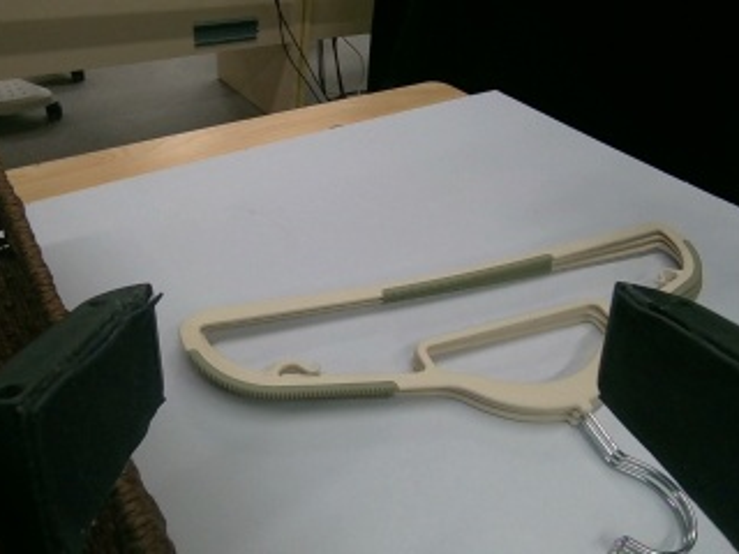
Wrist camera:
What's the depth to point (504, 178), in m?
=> Depth: 0.522 m.
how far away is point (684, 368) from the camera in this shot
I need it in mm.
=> Roughly 79 mm.
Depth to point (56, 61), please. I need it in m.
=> I'd estimate 1.208 m.
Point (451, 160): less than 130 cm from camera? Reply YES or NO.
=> YES
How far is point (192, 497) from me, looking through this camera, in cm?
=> Around 23.2 cm.
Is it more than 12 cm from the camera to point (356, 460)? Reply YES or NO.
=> YES
